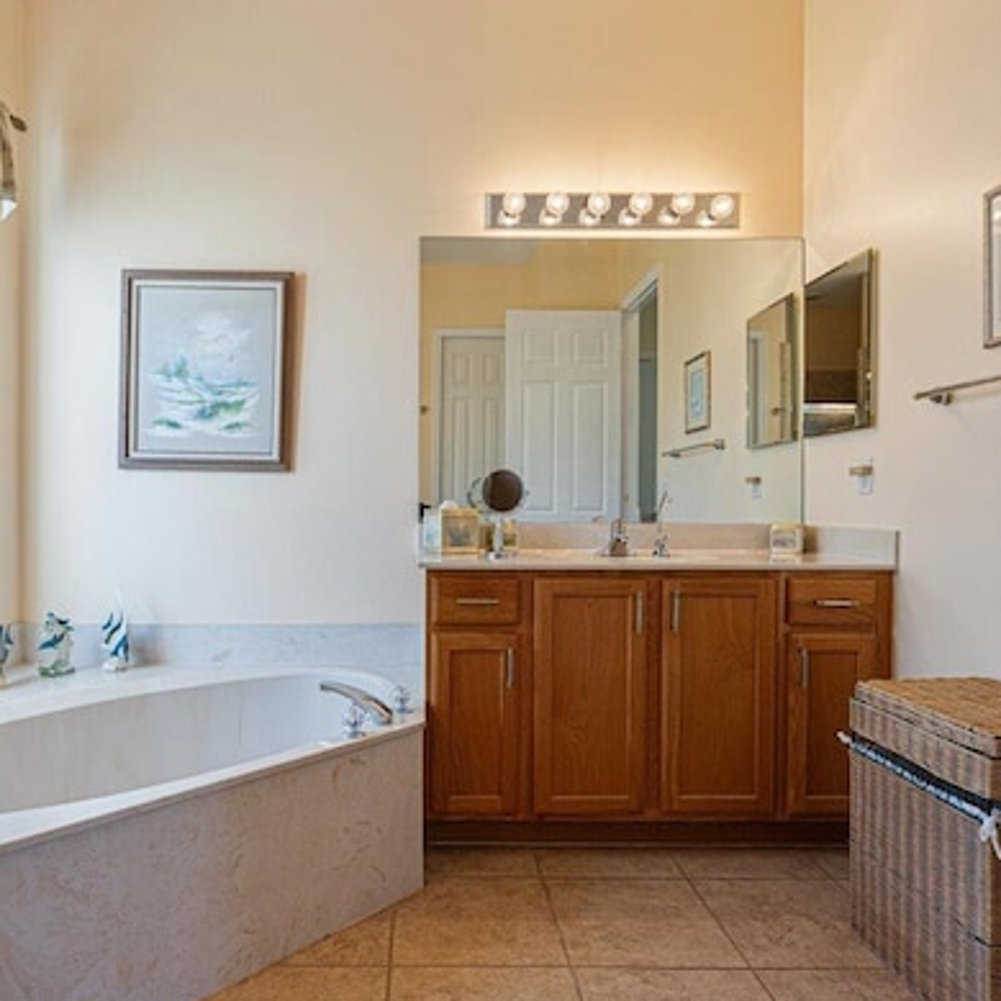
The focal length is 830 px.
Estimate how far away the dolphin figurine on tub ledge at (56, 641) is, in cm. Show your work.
Edges: (53, 612), (54, 677)
Real span: about 21.8 cm
Span in the image = sqrt((54 - 53)^2 + (677 - 612)^2) = 65 px
Distance = focal length * real span / span in the image = 830 * 21.8 / 65 = 278.4 cm
